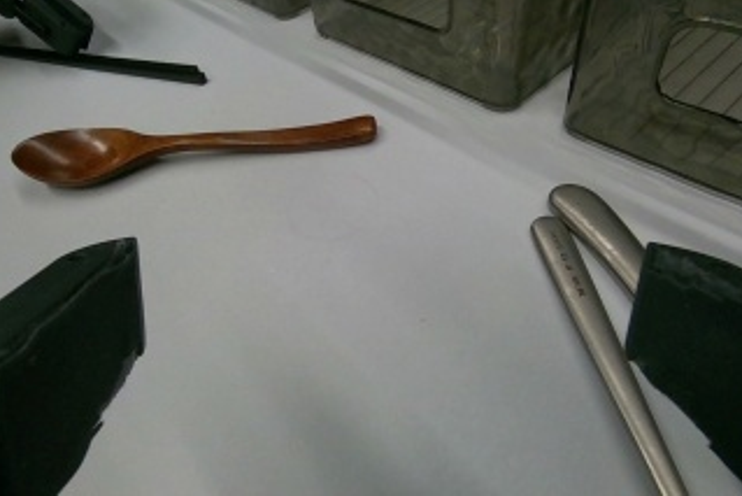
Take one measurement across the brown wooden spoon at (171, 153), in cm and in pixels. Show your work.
Physical span ≈ 17.1 cm
Opposite edges: (12, 161), (356, 145)
Apparent span = sqrt((356 - 12)^2 + (161 - 145)^2) = 344 px
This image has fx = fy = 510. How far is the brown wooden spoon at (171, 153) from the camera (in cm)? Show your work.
Distance = focal length * physical span / apparent span = 510 * 17.1 / 344 = 25.4 cm
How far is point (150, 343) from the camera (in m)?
0.184
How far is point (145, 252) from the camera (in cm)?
21.7
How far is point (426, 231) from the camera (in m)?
0.198
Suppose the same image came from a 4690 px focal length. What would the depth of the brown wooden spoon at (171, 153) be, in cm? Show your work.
Distance = focal length * physical span / apparent span = 4690 * 17.1 / 344 = 233.1 cm
